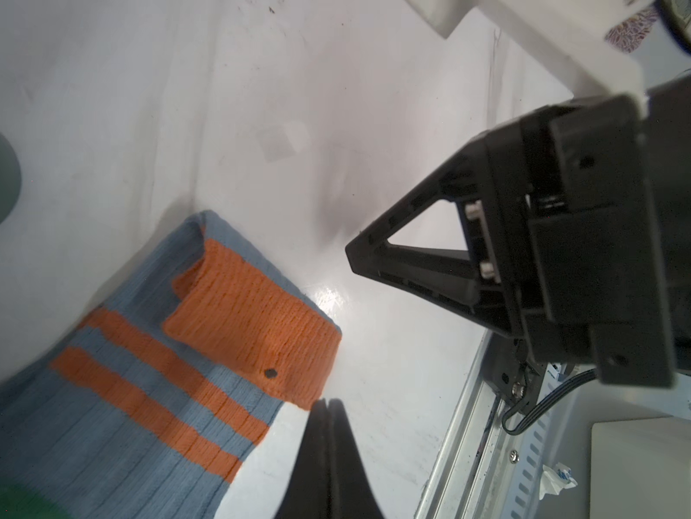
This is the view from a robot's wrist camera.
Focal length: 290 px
Please tell me the depth of the surface at (246,78) as seen from the camera. Use inches. Just the number. -> 6.0
The surface at (307,51) or the surface at (250,260), farther from camera? -> surface at (307,51)
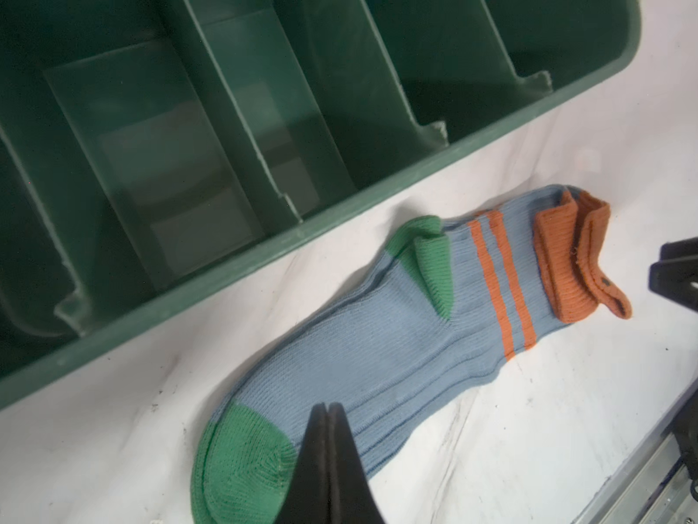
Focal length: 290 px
Please tell me the depth of the surface at (298,153) as seen from the camera. Use inches. Just the number. -> 6.4
The surface at (197,124) or the surface at (442,486), farther from camera? -> surface at (442,486)
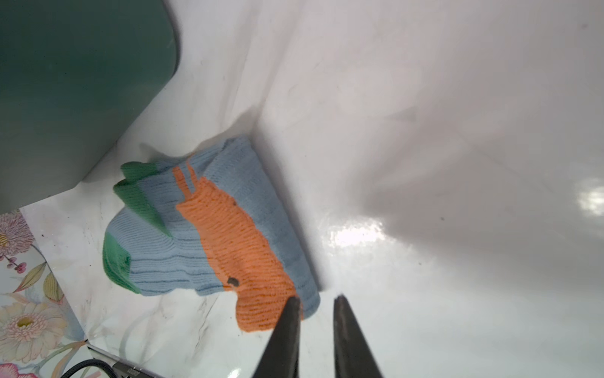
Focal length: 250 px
Please tell me the depth of the surface at (368,118) as seen from the camera. Use inches. Just the number. -> 3.8
The surface at (487,80) or the surface at (268,53), farther from camera? -> surface at (268,53)
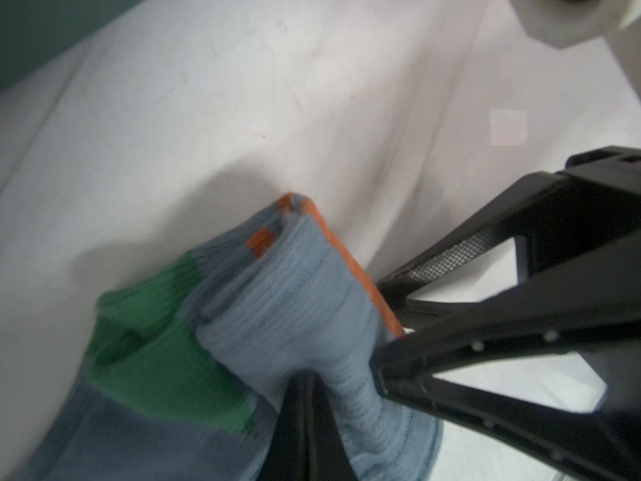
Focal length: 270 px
Please tell me the depth of the surface at (363,95) as seen from the camera. Use inches. Just the number. -> 4.3
The surface at (55,108) or the surface at (517,126), farther from camera? -> surface at (517,126)
